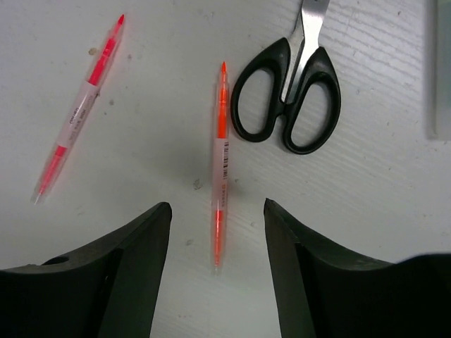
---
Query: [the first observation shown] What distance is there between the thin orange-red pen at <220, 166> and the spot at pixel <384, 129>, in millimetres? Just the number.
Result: 104
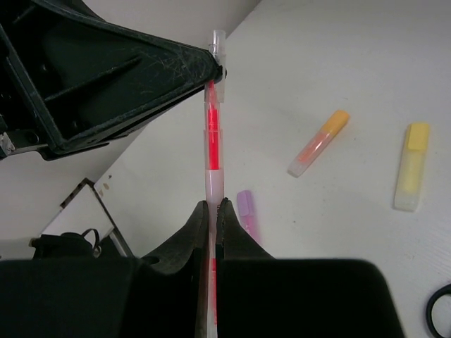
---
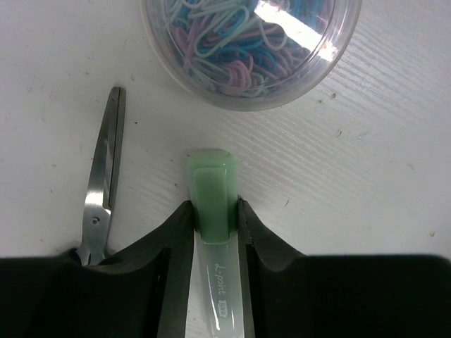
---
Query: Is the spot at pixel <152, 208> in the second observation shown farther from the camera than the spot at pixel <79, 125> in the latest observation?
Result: yes
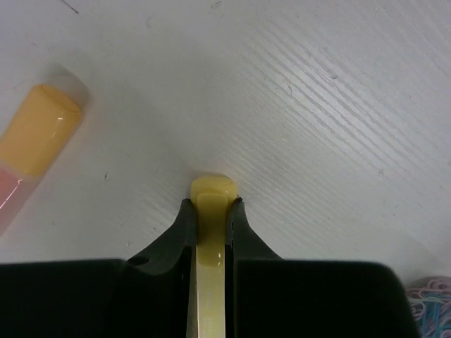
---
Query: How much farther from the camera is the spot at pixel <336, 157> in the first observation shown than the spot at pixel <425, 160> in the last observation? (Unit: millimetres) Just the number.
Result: 33
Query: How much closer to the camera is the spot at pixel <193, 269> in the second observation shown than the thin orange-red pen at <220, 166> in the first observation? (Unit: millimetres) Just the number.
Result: 120
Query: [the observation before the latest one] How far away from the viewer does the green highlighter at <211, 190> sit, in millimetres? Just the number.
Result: 130
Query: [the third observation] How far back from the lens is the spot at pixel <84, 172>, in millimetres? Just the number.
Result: 144
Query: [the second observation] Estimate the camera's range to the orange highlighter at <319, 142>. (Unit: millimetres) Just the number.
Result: 404
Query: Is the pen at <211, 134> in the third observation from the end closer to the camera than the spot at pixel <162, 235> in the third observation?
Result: no
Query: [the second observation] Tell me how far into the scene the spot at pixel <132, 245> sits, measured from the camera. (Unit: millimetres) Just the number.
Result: 502
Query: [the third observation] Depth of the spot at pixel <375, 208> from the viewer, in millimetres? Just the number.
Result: 150
